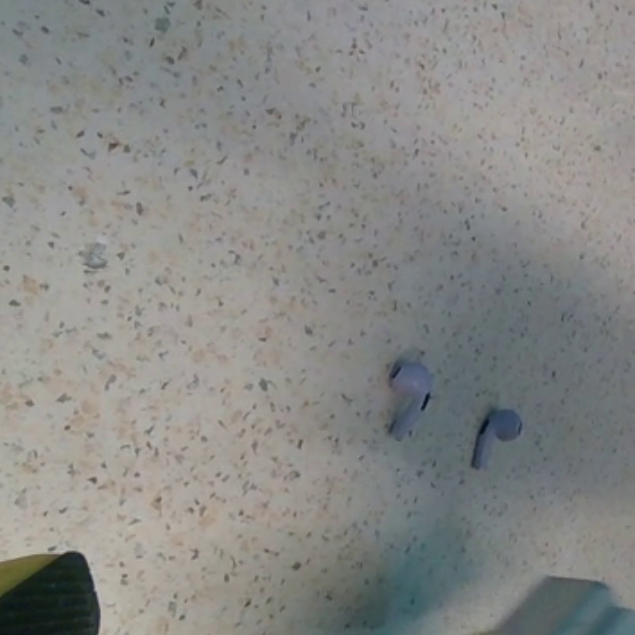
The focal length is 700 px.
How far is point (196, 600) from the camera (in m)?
0.236
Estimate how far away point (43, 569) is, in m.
0.081
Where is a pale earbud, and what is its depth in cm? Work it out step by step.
Location: (503, 422)
Opposite edges: (474, 453), (517, 412)
Size in pixels = sqrt((517 - 474)**2 + (453 - 412)**2) = 59 px
True size ~ 2.9 cm
Depth = focal length * true size / size in pixels = 700 * 2.9 / 59 = 34.4 cm
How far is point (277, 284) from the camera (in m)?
0.245
